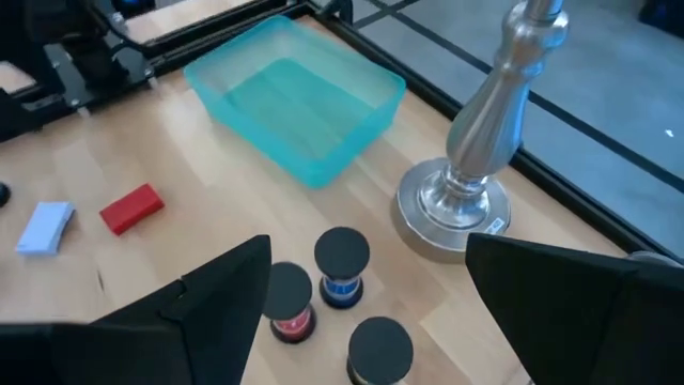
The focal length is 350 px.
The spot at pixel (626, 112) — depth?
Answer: About 1.68 m
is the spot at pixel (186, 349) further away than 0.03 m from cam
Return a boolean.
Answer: True
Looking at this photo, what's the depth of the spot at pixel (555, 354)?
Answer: About 0.07 m
